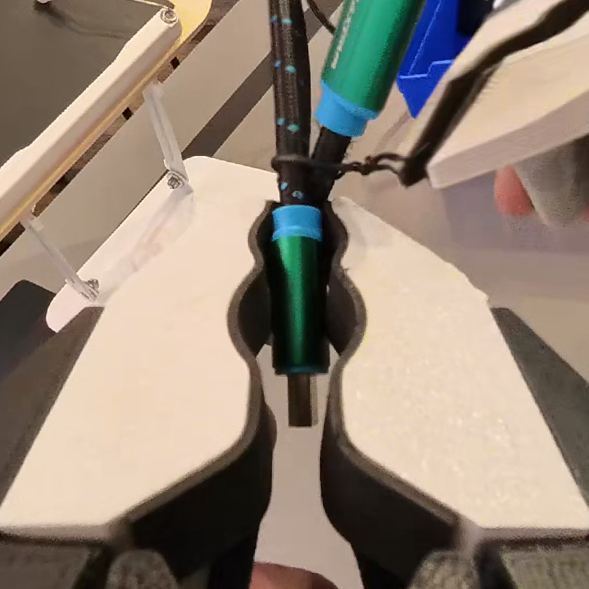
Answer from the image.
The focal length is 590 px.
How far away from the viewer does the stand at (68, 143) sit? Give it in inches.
14.9 inches
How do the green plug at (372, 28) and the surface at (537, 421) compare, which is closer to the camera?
The surface at (537, 421)
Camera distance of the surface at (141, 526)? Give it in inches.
2.6 inches
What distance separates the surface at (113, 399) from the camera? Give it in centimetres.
7.9 centimetres
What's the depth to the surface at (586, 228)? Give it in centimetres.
38.9 centimetres
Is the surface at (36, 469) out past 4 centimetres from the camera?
Yep
